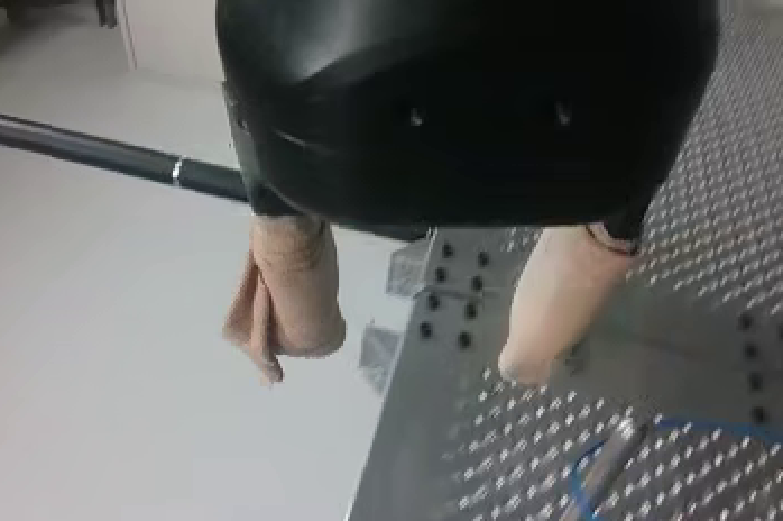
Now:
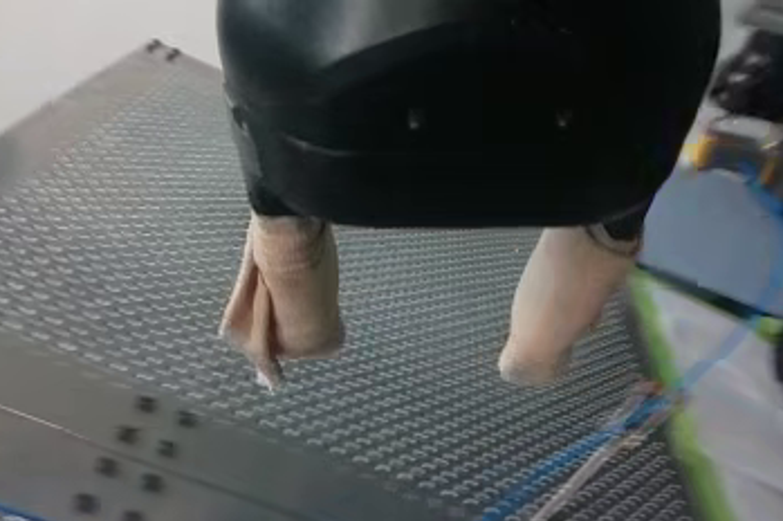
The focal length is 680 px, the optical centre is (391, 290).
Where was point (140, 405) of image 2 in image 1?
[744, 324]
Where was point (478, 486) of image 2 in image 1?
out of view
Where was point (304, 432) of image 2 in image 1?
out of view
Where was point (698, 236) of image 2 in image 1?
out of view
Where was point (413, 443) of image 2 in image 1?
out of view
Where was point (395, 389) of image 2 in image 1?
out of view
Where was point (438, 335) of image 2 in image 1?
out of view
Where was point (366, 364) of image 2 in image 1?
out of view
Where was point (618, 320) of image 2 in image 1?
out of view
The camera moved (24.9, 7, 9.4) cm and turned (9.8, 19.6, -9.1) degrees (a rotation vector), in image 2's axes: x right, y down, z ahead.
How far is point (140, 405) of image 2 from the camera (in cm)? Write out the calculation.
Match in image 1: (744, 324)
Lens distortion: small
Corrected for the turn = (744, 324) rotated by (-9.8, -19.6, 9.1) degrees = (473, 468)
Disparity in x = 473 - 140 = 333 px
Pixels from centre = 473 - 391 = 82 px
Depth = (focal length * move right - pixels from centre * move ahead) / disparity = (680 * 24.9 - 82 * 9.4) / 333 = (16932 - 770.8) / 333 = 16161.2 / 333 = 48.5 cm
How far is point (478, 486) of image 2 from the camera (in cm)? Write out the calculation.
Match in image 1: out of view, so can't triangulate
Depth: about 57.9 cm
